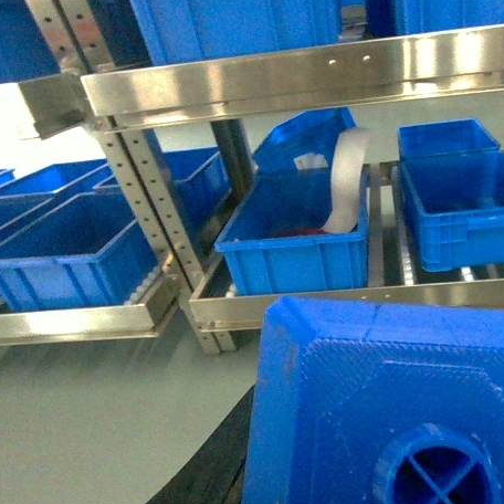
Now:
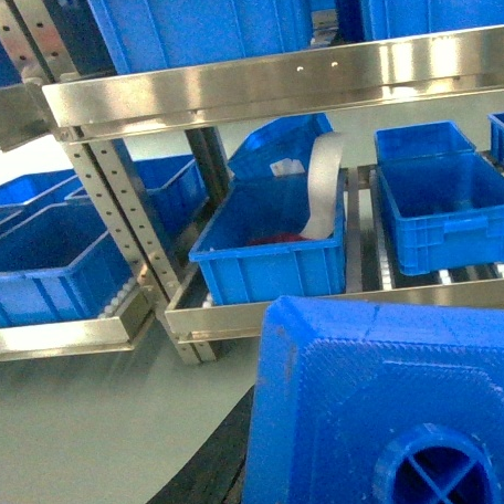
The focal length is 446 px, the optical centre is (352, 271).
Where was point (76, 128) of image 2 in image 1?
[110, 118]
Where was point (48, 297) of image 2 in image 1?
[77, 283]
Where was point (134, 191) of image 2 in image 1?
[163, 181]
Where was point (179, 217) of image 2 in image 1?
[203, 208]
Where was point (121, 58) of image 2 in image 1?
[157, 49]
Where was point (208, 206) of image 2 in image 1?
[231, 198]
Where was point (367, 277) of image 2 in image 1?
[389, 272]
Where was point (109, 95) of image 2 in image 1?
[144, 86]
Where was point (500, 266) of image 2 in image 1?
out of view
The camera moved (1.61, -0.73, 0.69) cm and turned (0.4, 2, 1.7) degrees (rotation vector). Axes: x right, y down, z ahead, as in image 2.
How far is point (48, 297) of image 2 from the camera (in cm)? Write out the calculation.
Same point in image 1: (77, 283)
Lens distortion: small
Without the rotation = (77, 283) rotated by (-0.4, -2, -1.7) degrees = (55, 295)
Shift in x = 55 − 48 = 7 px, too small to triangulate
Depth ≈ 111.8 cm
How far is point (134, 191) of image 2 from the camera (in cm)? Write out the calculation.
Same point in image 1: (163, 181)
Lens distortion: small
Without the rotation = (163, 181) rotated by (-0.4, -2, -1.7) degrees = (142, 189)
Shift in x = 142 − 134 = 8 px, too small to triangulate
Depth ≈ 104.0 cm
